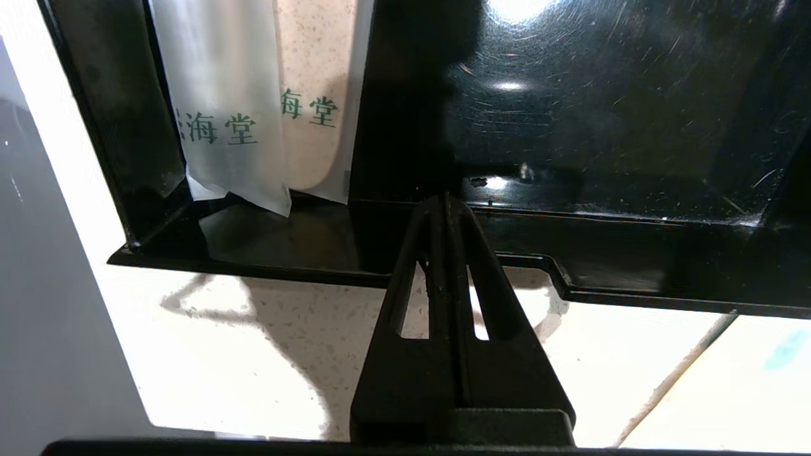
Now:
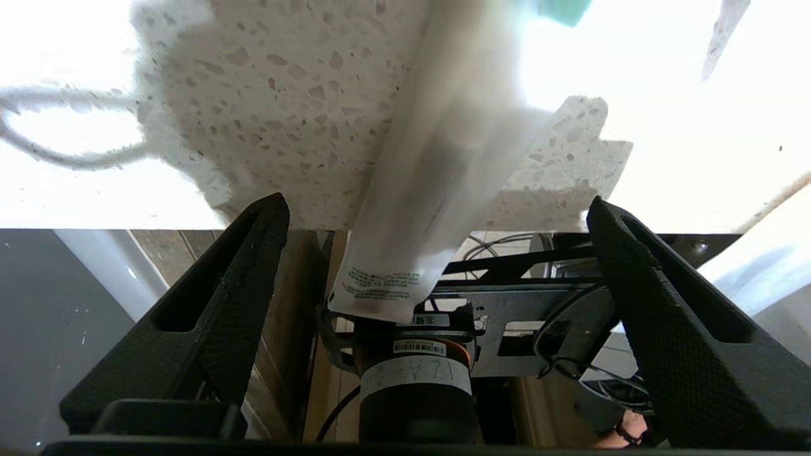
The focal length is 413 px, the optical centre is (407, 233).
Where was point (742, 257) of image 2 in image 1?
out of view
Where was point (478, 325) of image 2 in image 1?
out of view
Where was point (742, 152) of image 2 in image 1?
out of view
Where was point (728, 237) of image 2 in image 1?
out of view
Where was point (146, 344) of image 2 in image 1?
on the gripper
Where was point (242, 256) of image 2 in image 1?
on the gripper
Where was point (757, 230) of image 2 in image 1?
out of view
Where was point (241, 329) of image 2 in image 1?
on the gripper
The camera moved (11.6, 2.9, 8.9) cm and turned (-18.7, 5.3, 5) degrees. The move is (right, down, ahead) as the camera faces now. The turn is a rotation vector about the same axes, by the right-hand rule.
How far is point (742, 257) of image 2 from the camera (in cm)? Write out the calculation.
In image 1: out of view, so can't triangulate
Depth by eye: about 14.3 cm
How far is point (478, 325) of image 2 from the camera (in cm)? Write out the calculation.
In image 1: out of view, so can't triangulate
Depth by eye: about 32.5 cm
